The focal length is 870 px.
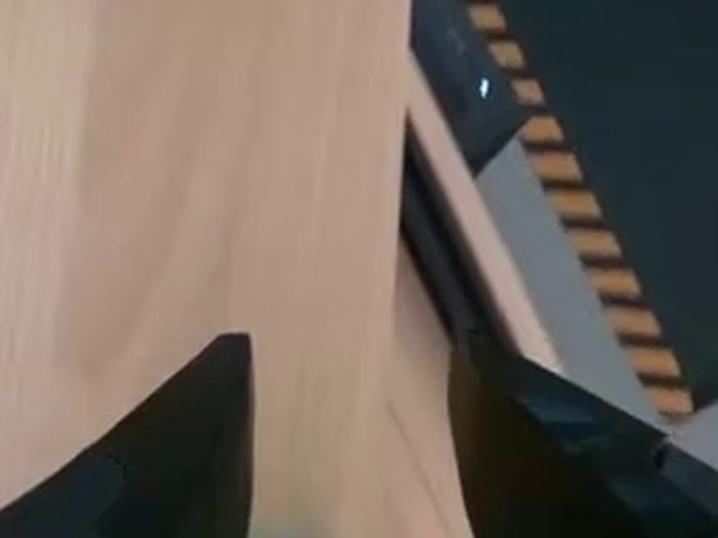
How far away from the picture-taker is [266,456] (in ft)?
0.684

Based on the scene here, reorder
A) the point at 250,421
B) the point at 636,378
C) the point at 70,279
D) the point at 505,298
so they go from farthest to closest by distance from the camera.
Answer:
the point at 636,378
the point at 505,298
the point at 70,279
the point at 250,421

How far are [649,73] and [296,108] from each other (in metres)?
1.185

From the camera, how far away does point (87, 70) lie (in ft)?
0.693

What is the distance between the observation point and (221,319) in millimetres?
211

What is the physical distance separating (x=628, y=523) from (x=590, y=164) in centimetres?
122.7

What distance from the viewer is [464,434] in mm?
106

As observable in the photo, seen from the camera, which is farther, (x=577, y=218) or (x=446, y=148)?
(x=577, y=218)

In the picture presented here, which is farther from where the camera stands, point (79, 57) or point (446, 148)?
point (446, 148)

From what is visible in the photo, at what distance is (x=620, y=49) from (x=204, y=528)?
52.18 inches

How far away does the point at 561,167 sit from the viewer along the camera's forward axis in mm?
1234

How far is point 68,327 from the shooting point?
20.1cm

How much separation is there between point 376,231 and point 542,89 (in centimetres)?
108.0

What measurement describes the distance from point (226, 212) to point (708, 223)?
118.9 cm

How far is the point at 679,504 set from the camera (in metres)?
0.068

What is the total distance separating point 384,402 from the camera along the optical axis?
0.716 ft

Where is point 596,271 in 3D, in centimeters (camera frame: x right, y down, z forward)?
(32.1, 0.2, 122.2)

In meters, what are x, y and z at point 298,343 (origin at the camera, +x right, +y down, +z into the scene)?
(-0.015, 0.018, 0.214)

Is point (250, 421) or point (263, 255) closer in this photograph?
point (250, 421)

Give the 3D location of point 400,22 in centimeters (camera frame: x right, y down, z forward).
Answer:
(1.1, -6.7, 23.3)

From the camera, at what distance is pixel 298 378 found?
0.699 feet

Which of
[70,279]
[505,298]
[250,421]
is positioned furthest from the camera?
[505,298]

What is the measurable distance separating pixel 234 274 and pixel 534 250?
1.026m
